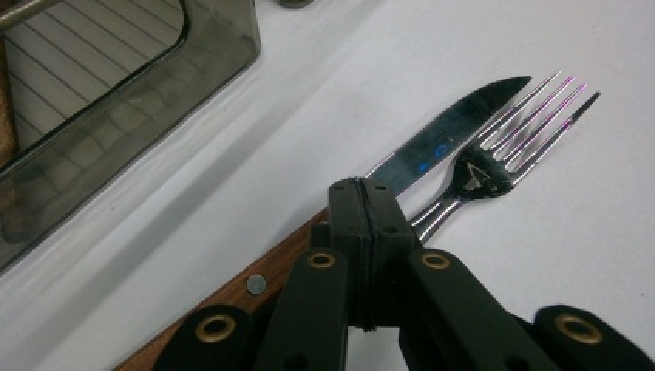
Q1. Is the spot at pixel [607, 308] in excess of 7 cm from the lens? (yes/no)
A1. yes

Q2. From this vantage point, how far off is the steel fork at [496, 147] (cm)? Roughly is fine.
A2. 14

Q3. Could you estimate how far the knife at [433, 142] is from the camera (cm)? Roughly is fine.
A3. 14

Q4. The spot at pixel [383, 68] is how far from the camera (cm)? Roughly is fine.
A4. 16

